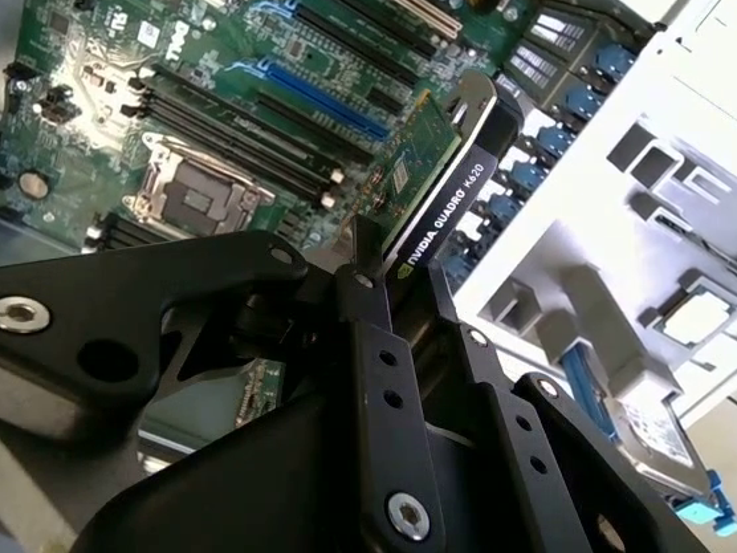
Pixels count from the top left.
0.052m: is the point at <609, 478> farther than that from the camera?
yes
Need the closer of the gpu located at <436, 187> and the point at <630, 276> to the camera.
gpu located at <436, 187>
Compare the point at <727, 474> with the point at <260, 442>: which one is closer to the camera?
point at <260, 442>
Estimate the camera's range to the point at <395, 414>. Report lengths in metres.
0.078
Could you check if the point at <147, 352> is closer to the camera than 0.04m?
no
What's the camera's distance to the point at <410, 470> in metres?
0.069
